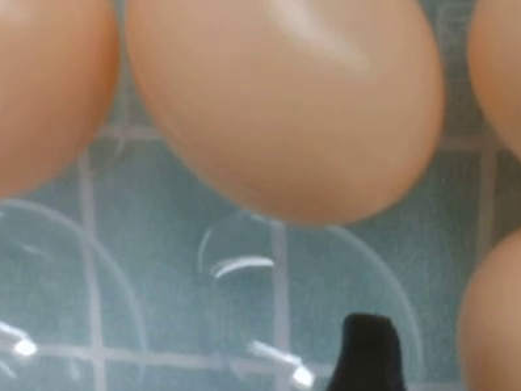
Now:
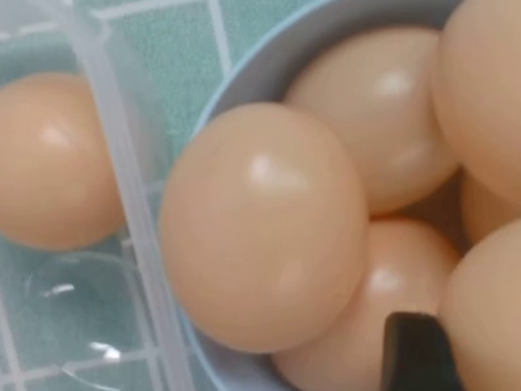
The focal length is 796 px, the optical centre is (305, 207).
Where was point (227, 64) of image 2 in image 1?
out of view
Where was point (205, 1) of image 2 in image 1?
out of view
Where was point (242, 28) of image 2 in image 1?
out of view
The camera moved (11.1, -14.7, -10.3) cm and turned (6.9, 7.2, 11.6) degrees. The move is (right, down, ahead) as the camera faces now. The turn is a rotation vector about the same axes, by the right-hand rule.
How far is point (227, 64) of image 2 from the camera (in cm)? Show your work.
In image 1: out of view, so can't triangulate
Depth by eye ≈ 23.2 cm
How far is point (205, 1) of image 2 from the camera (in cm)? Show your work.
In image 1: out of view, so can't triangulate
Depth by eye ≈ 23.0 cm
